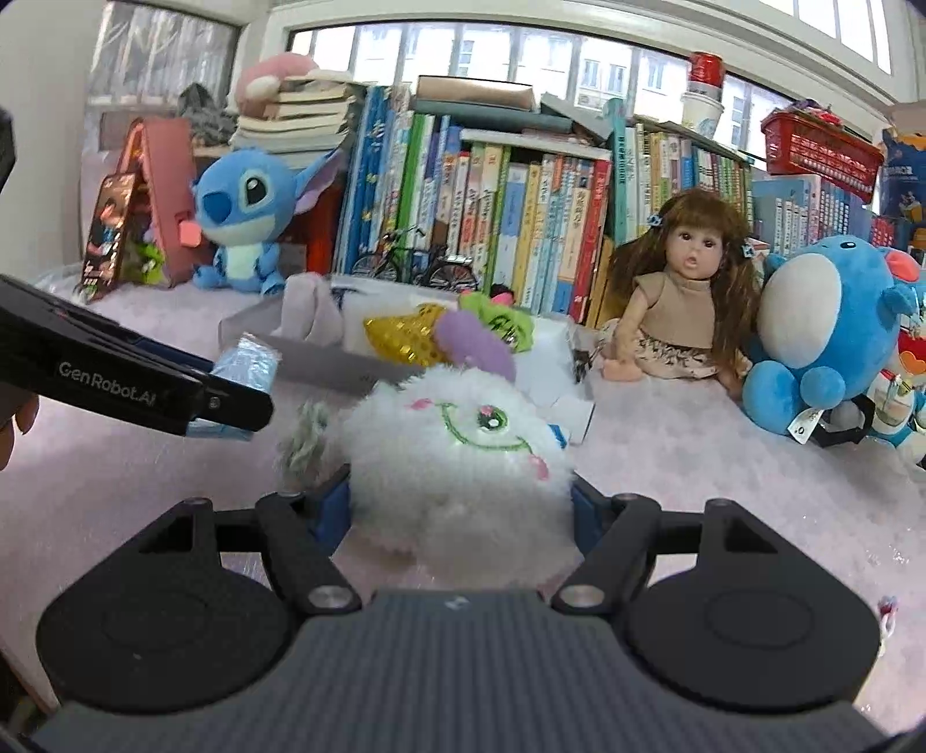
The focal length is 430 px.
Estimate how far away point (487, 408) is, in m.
0.15
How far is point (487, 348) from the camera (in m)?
0.32
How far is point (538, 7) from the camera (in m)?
0.56
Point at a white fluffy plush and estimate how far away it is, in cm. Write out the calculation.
Location: (463, 458)
Endpoints: (349, 483), (573, 472)
Size in pixels = √((573 - 349)² + (483 - 472)²) = 224 px
Real size ≈ 7.3 cm
Distance = focal length · real size / size in pixels = 430 · 7.3 / 224 = 14.0 cm
